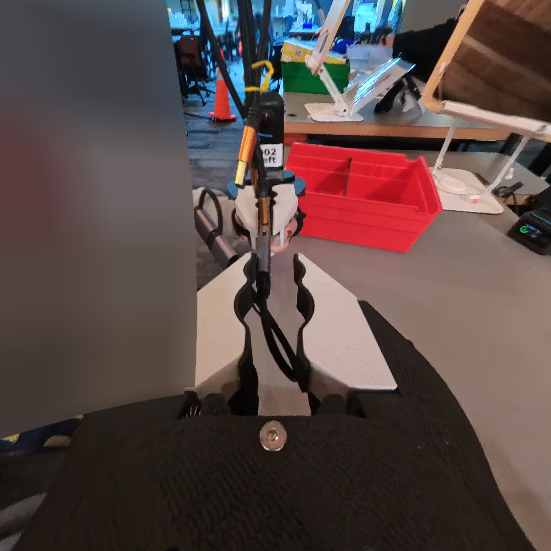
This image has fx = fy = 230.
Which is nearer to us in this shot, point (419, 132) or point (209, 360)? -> point (209, 360)
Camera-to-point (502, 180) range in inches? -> 25.1 inches
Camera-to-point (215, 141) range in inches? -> 111.8 inches
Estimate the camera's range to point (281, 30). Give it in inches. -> 147.7 inches
